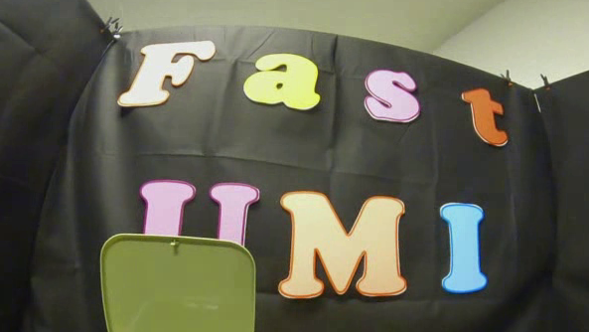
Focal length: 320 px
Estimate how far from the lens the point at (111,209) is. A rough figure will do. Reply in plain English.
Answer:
Seen from the camera, the point at (111,209) lies at a depth of 72cm.
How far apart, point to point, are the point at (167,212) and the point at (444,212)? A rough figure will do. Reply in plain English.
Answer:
distance from the point at (167,212) to the point at (444,212) is roughly 72cm
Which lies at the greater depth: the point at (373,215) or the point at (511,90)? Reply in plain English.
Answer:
Of the point at (373,215) and the point at (511,90), the camera is farther from the point at (511,90).
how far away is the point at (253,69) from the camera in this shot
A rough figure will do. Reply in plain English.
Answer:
The camera depth at the point at (253,69) is 92cm.
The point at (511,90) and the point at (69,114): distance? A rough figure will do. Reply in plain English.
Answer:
Going straight from the point at (511,90) to the point at (69,114) covers 151cm.
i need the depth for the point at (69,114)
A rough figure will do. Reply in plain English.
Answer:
Relative to the camera, the point at (69,114) sits at a depth of 77cm.
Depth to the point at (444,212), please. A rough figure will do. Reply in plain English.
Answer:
Looking through the camera, the point at (444,212) is about 77cm away.
